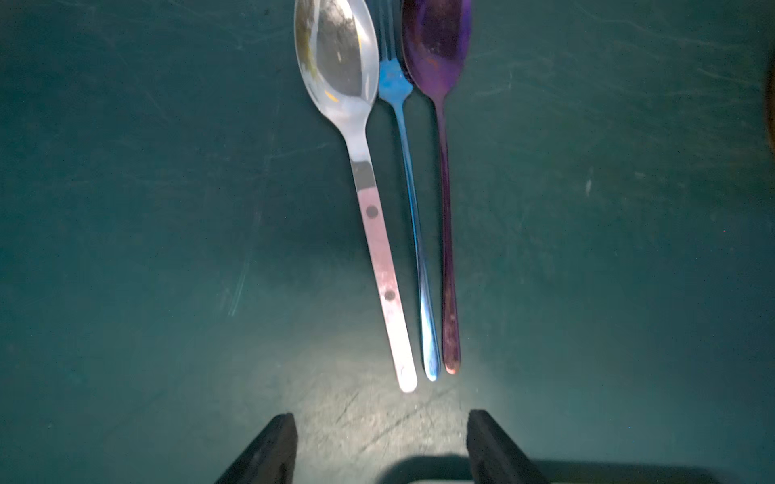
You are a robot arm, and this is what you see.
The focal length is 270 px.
- What horizontal-and-vertical displacement aligns the gripper with the purple spoon?
- 3.1 cm right, 13.2 cm up
- How much reach is still needed along the approach axis to get level with the purple spoon?
- 13.4 cm
- Approach-axis distance from fingertips to the blue fork, please.
- 11.9 cm
- State the lateral offset of the blue fork with respect to the gripper tips.
- 0.6 cm right
- Where is the blue fork vertically relative to where my hand is pointing, in the wrist camera image?
- 10.1 cm up
